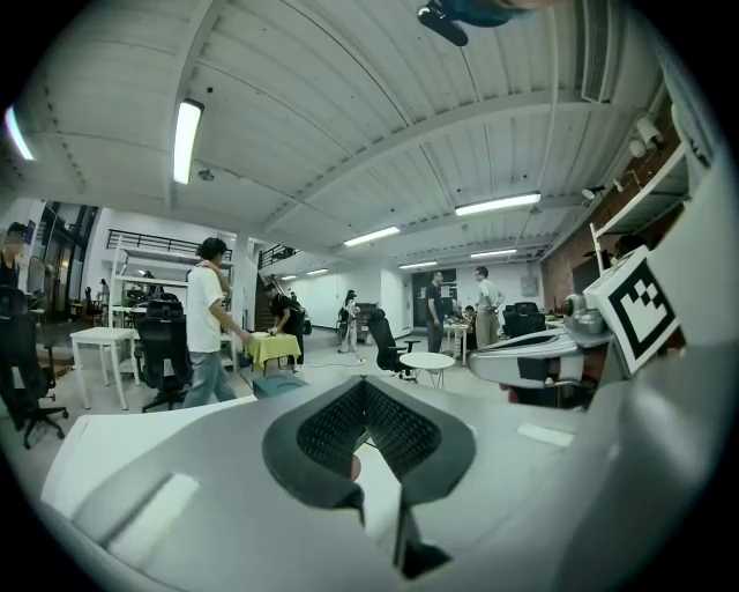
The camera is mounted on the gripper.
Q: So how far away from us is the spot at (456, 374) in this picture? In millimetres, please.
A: About 2754 millimetres from the camera.
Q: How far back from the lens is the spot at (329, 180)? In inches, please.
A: 81 inches or so.
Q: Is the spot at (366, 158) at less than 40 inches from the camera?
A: No.
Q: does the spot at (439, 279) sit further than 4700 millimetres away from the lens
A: No.
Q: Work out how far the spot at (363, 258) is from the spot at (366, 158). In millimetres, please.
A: roughly 4055 millimetres
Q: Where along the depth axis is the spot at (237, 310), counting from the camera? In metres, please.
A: Depth: 2.88 metres.
